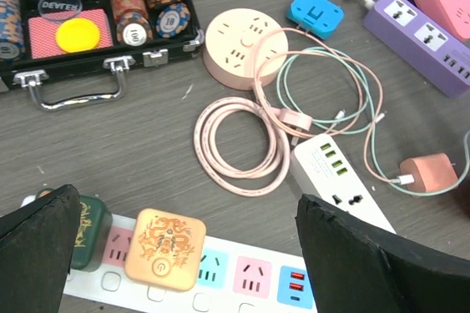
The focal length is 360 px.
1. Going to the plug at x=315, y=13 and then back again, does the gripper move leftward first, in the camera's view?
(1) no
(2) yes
(1)
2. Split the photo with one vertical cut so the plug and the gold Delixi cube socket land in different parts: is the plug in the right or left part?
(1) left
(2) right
(2)
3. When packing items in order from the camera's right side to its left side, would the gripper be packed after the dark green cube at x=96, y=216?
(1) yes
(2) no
(2)
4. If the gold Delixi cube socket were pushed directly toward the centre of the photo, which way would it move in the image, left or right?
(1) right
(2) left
(1)
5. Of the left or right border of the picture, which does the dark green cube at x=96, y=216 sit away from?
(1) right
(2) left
(1)
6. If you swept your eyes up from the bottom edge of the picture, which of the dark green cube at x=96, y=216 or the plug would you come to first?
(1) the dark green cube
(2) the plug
(1)
